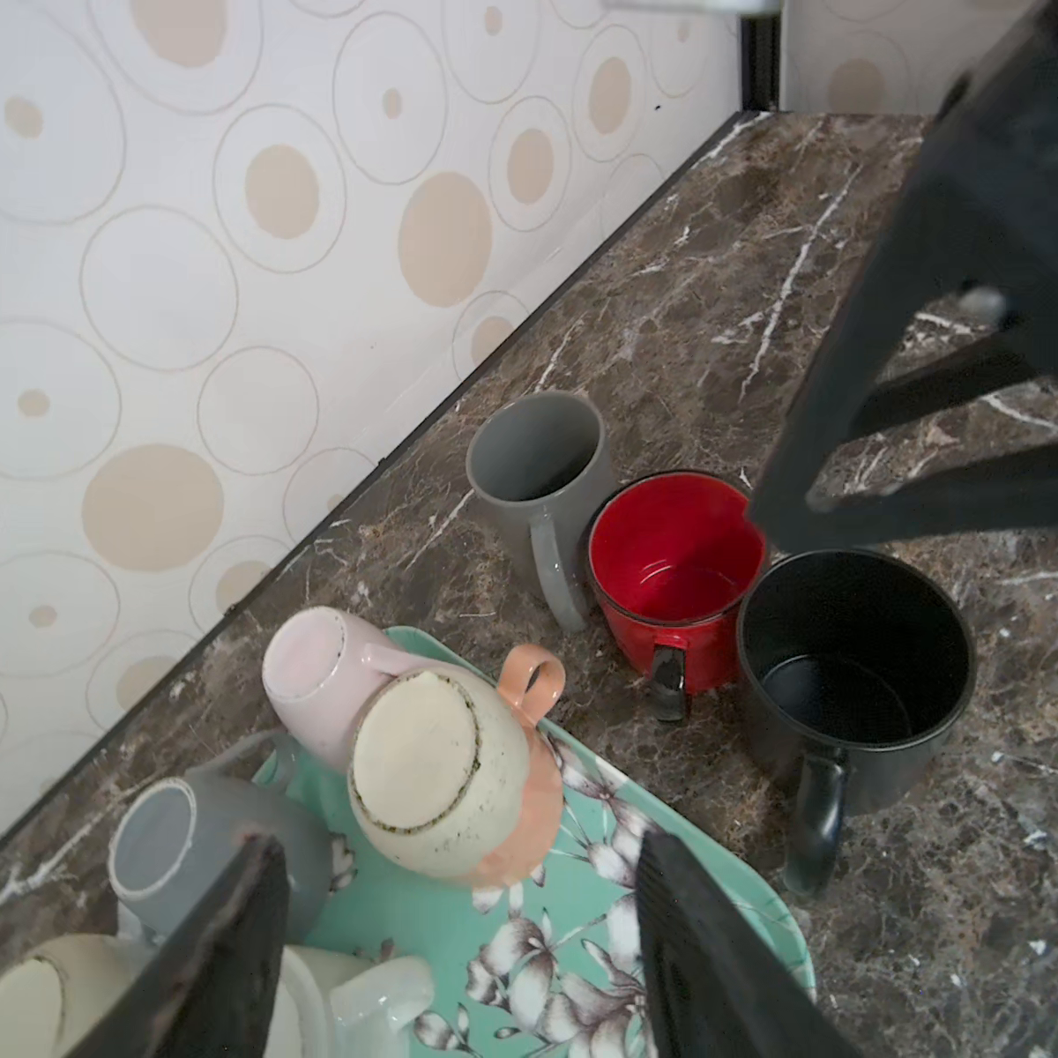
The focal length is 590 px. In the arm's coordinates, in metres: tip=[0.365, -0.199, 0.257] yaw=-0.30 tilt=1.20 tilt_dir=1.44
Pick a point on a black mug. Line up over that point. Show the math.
Black mug: at (853, 633)
Going straight down, the gripper lands at: (665, 993)
Offset right in the image ≈ 0.123 m
Offset up in the image ≈ 0.127 m
Image right, in the arm's axes = (cos(yaw), sin(yaw)) = (cos(-0.30), sin(-0.30)) = (0.955, -0.296)
Image up, in the arm's axes = (-sin(yaw), cos(yaw)) = (0.296, 0.955)
Move = offset right · image right + offset up · image up = 0.123 · (0.955, -0.296) + 0.127 · (0.296, 0.955) = (0.155, 0.085) m
Target = tip + move = (0.365, -0.199) + (0.155, 0.085) = (0.520, -0.114) m
Length of the move = √(0.155² + 0.085²) = 0.177 m
Lined up before moving (within 0.02 m)? 0.177 ≥ 0.02, so no
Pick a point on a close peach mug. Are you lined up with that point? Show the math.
Close peach mug: at (454, 784)
Going straight down, the gripper lands at: (665, 993)
Offset right in the image ≈ -0.062 m
Offset up in the image ≈ 0.064 m
Image right, in the arm's axes = (cos(yaw), sin(yaw)) = (cos(-0.30), sin(-0.30)) = (0.955, -0.296)
Image up, in the arm's axes = (-sin(yaw), cos(yaw)) = (0.296, 0.955)
Move = offset right · image right + offset up · image up = -0.062 · (0.955, -0.296) + 0.064 · (0.296, 0.955) = (-0.040, 0.079) m
Target = tip + move = (0.365, -0.199) + (-0.040, 0.079) = (0.325, -0.120) m
Length of the move = √((-0.040)² + 0.079²) = 0.089 m
Lined up (within 0.02 m)? 0.089 ≥ 0.02, so no
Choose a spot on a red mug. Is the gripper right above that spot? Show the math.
Red mug: at (677, 553)
Going straight down, the gripper lands at: (665, 993)
Offset right in the image ≈ 0.055 m
Offset up in the image ≈ 0.201 m
Image right, in the arm's axes = (cos(yaw), sin(yaw)) = (cos(-0.30), sin(-0.30)) = (0.955, -0.296)
Image up, in the arm's axes = (-sin(yaw), cos(yaw)) = (0.296, 0.955)
Move = offset right · image right + offset up · image up = 0.055 · (0.955, -0.296) + 0.201 · (0.296, 0.955) = (0.112, 0.176) m
Target = tip + move = (0.365, -0.199) + (0.112, 0.176) = (0.477, -0.023) m
Length of the move = √(0.112² + 0.176²) = 0.209 m
Lined up (within 0.02 m)? 0.209 ≥ 0.02, so no
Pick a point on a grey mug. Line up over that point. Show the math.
Grey mug: at (542, 472)
Going straight down, the gripper lands at: (665, 993)
Offset right in the image ≈ -0.013 m
Offset up in the image ≈ 0.250 m
Image right, in the arm's axes = (cos(yaw), sin(yaw)) = (cos(-0.30), sin(-0.30)) = (0.955, -0.296)
Image up, in the arm's axes = (-sin(yaw), cos(yaw)) = (0.296, 0.955)
Move = offset right · image right + offset up · image up = -0.013 · (0.955, -0.296) + 0.250 · (0.296, 0.955) = (0.062, 0.243) m
Target = tip + move = (0.365, -0.199) + (0.062, 0.243) = (0.427, 0.044) m
Length of the move = √(0.062² + 0.243²) = 0.251 m
Lined up before moving (within 0.02 m)? 0.251 ≥ 0.02, so no
